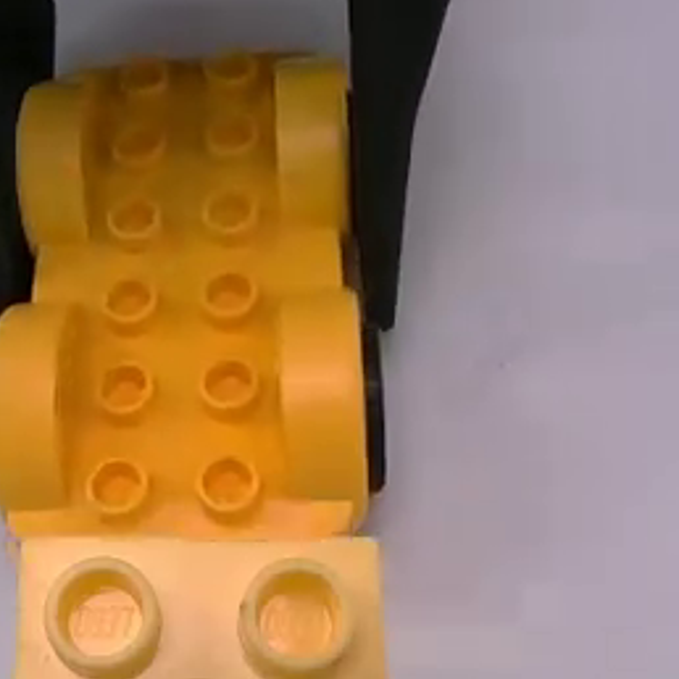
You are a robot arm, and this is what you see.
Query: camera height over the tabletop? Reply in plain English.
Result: It's 15.8 centimeters up.
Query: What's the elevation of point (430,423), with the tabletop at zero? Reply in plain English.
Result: Its height is 0.0 centimeters.
